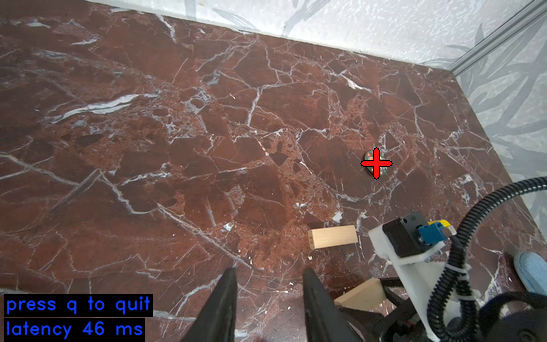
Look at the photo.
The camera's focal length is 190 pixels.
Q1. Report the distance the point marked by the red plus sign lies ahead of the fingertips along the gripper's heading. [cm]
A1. 27.0 cm

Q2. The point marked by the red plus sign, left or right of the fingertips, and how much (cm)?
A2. right 20.3 cm

